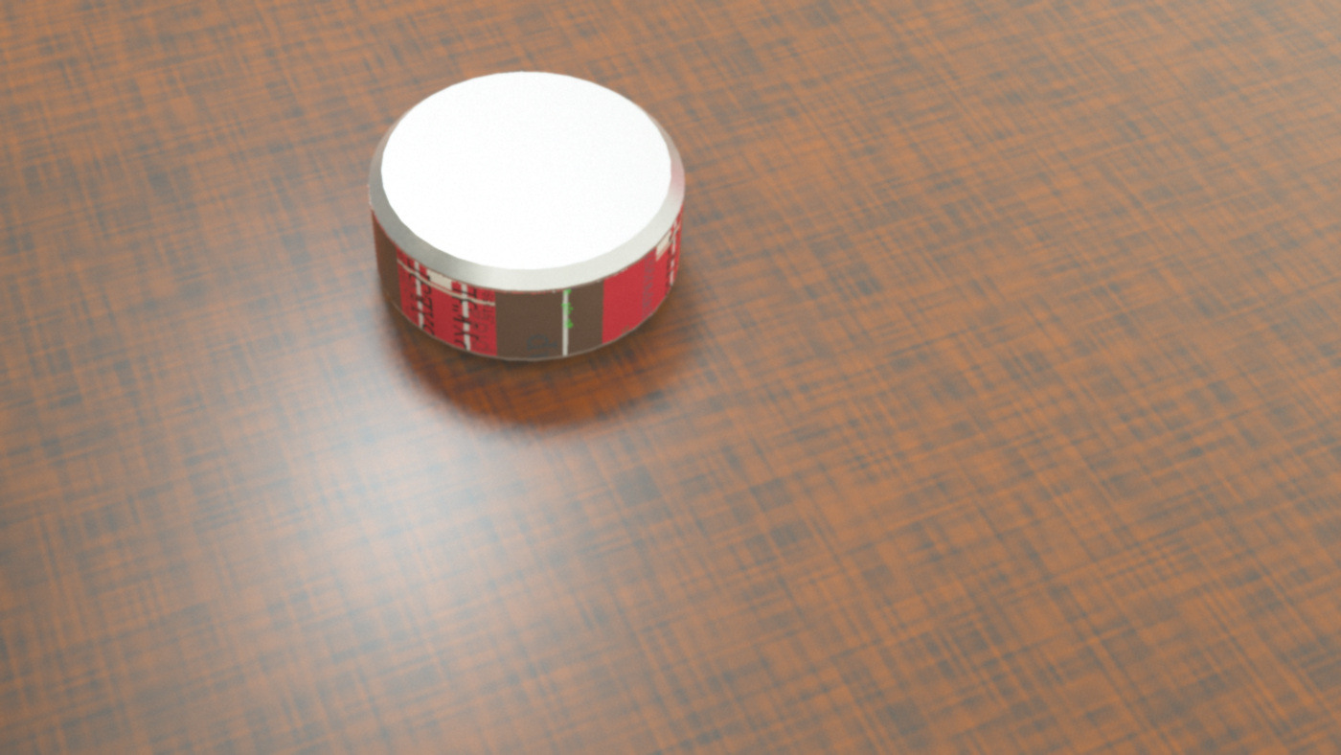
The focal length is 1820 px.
### Estimate depth: the can at pixel [527, 216]. (Unit: m) No need to be exact. Number only.
0.48

### Estimate depth: the point at [1197, 547]. (Unit: m) No need to be exact. Number only.
0.46

### Estimate depth: the point at [535, 121]. (Unit: m) No need to be exact. Number only.
0.50

### Estimate depth: the point at [548, 254]. (Unit: m) No need to be exact. Number only.
0.47

### Estimate depth: the point at [611, 315]. (Unit: m) No need to be exact. Number only.
0.48

### Estimate depth: the point at [651, 392]. (Unit: m) No need to be exact. Number only.
0.48

